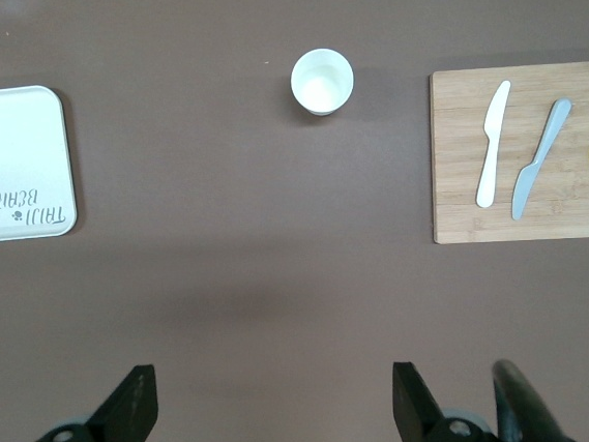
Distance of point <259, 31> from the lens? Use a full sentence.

The distance between the lens and point <259, 31> is 567 mm.

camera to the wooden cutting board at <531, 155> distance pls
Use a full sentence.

The wooden cutting board at <531, 155> appears at a camera distance of 544 mm.

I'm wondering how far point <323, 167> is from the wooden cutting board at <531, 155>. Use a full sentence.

Taking depth into account, the wooden cutting board at <531, 155> and point <323, 167> are 288 mm apart.

